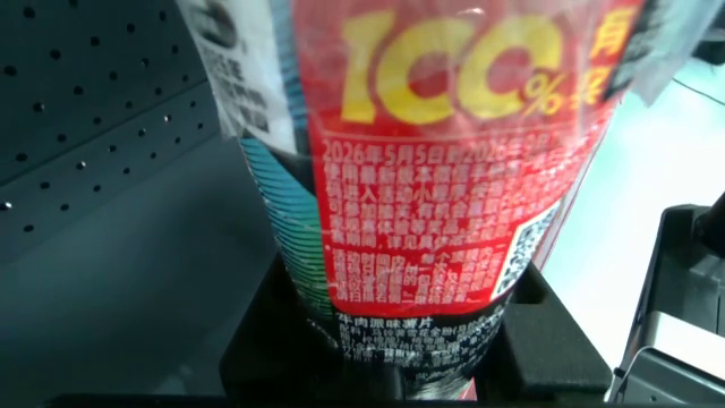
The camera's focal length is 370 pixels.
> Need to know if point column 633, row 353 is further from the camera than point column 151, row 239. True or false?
true
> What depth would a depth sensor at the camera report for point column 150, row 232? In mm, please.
~284mm
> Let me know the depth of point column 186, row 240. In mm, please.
~283mm
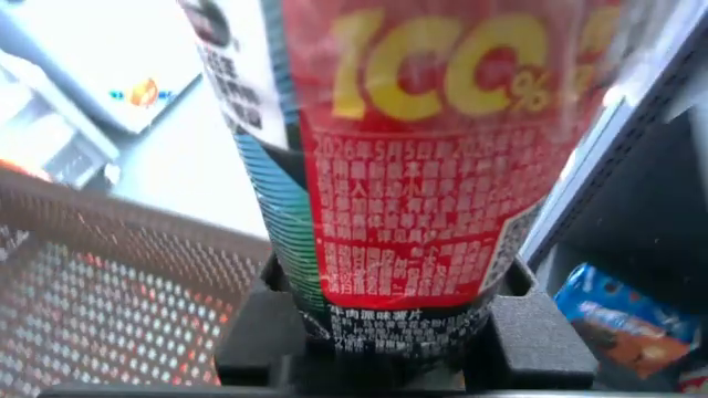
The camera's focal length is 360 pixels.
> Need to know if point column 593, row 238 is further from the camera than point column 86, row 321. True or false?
true
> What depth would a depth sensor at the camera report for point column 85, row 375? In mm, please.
~304mm
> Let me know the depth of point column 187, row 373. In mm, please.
~298mm
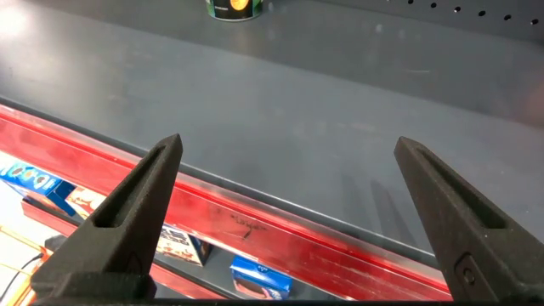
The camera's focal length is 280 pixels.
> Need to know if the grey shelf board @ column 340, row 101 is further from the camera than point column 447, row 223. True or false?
true
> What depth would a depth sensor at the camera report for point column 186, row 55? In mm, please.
~263mm
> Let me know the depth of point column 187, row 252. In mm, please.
~489mm
